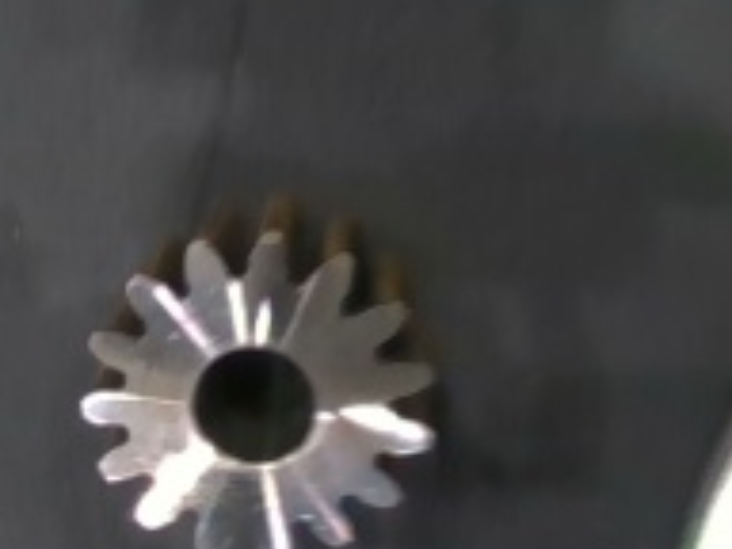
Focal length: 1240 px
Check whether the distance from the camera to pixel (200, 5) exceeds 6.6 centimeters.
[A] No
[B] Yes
B

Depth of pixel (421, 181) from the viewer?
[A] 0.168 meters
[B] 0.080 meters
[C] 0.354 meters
A

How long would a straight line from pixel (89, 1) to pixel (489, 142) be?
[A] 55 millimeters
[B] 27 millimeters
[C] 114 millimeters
A

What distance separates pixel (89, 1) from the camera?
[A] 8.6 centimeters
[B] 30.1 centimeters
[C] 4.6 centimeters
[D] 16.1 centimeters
D

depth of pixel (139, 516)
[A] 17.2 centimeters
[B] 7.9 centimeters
A

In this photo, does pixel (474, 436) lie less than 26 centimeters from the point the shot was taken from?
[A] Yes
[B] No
A

